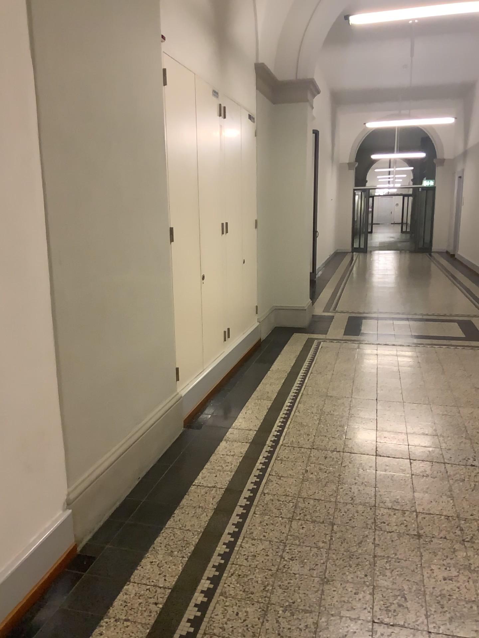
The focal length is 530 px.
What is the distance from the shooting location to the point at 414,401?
4164 millimetres

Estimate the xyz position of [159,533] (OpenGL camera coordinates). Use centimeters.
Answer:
(-38, -107, -255)

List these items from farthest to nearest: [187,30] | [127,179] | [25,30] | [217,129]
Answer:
[217,129]
[187,30]
[127,179]
[25,30]

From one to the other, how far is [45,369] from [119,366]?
70cm

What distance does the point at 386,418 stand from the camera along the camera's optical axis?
12.6 ft

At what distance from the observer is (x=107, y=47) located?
2.61 metres

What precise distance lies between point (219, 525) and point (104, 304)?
1243mm

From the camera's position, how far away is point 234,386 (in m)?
4.67

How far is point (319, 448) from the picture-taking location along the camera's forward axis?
11.2 ft

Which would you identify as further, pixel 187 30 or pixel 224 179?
pixel 224 179

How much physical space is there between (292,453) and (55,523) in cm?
156

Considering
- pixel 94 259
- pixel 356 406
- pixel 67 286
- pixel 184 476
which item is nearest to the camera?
pixel 67 286

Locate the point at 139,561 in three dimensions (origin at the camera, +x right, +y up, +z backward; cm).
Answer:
(-44, -111, -236)

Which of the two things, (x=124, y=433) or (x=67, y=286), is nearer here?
(x=67, y=286)

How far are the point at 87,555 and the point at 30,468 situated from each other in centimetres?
57

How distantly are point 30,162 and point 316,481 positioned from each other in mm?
2211

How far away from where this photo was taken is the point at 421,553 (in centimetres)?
237

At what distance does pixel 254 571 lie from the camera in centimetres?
228

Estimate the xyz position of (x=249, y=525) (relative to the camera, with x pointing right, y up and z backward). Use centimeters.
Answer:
(5, -106, -261)

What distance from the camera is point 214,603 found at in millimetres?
2102

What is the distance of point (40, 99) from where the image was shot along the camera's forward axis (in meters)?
2.11

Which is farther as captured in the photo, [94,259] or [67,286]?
[94,259]

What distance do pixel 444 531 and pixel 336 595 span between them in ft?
2.34
